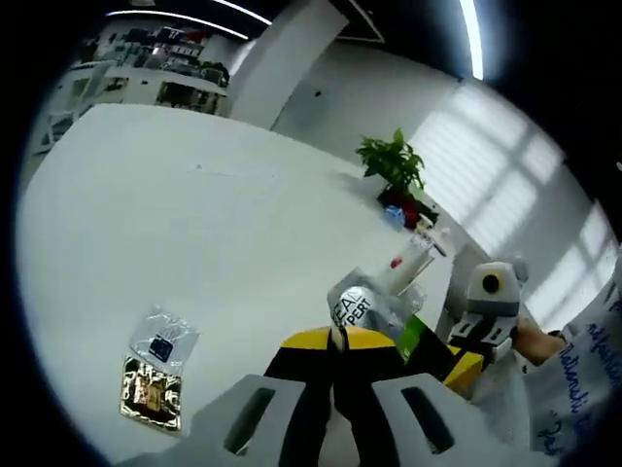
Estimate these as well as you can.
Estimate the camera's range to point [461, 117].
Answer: Point [461, 117] sits about 1749 mm away.
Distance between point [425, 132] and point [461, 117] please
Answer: It's about 528 mm.
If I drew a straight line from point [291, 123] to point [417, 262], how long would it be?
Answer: Around 3379 mm, point to point.
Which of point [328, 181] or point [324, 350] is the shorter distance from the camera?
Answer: That's point [324, 350].
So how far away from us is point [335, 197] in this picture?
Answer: Roughly 710 mm.
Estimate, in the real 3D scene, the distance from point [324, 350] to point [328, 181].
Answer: Looks like 796 mm.
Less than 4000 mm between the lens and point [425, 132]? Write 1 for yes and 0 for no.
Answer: 1
